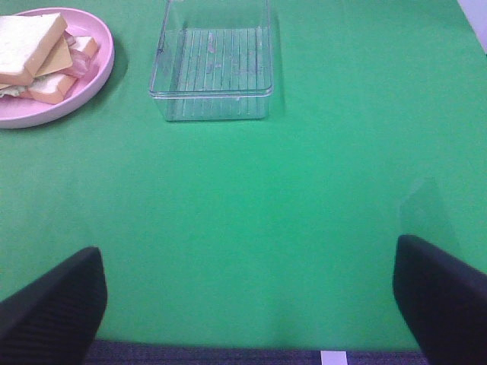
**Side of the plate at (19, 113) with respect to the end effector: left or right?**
Left

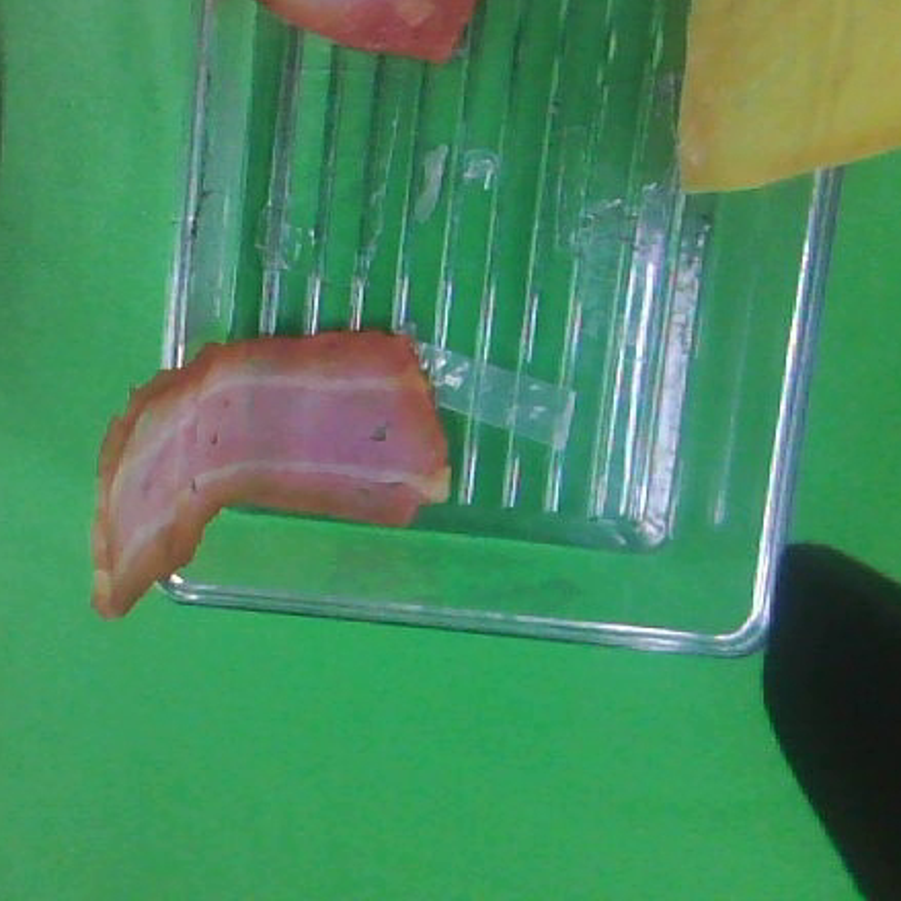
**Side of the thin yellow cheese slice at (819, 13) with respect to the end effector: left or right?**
Right

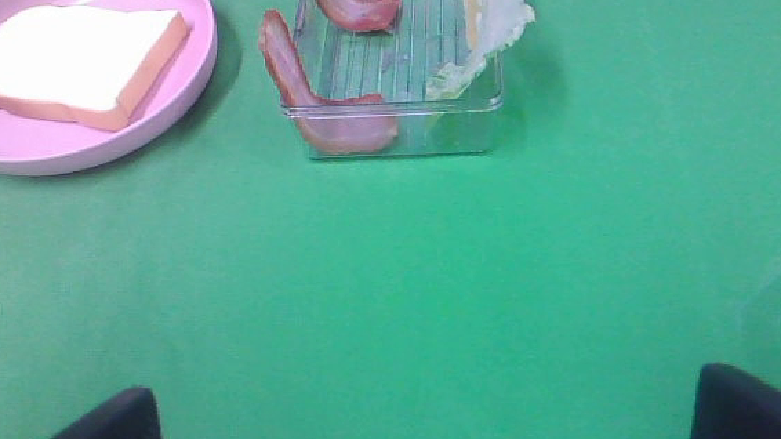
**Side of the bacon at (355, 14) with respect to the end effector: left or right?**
Left

